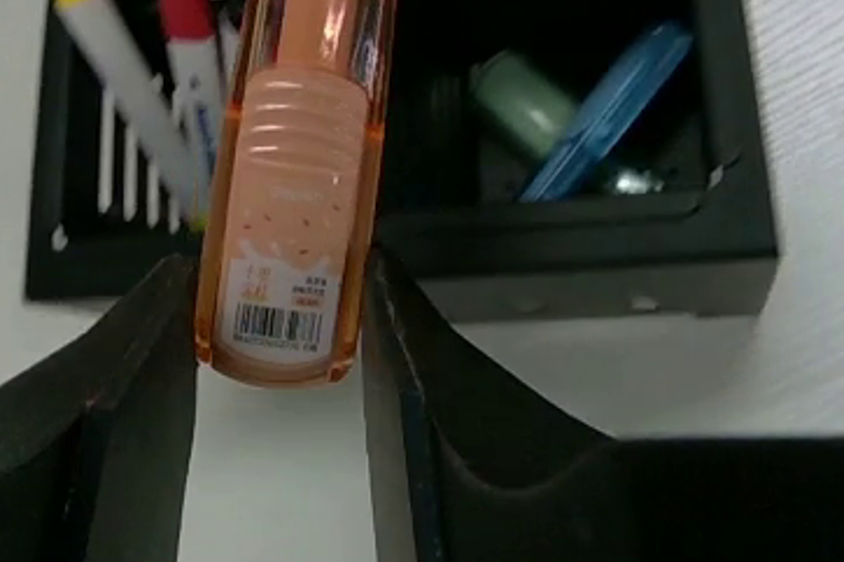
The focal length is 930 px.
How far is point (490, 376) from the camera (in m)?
0.09
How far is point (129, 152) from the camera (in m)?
0.29
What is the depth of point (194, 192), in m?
0.30
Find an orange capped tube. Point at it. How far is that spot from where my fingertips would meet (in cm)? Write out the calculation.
Where the fingertips would meet: at (282, 273), depth ≈ 14.9 cm
Orange capped tube: at (308, 127), depth ≈ 13.9 cm
Forward = object depth - fingertip depth = 13.9 - 14.9 = -1.0 cm
Right of the fingertips ≈ 0.4 cm
Down from the fingertips ≈ -2.3 cm
Distance = √(forward² + right² + down²) = √((-1.0)² + 0.4² + (-2.3)²) = 2.5 cm
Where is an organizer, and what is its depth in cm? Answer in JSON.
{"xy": [497, 264], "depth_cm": 19.9}
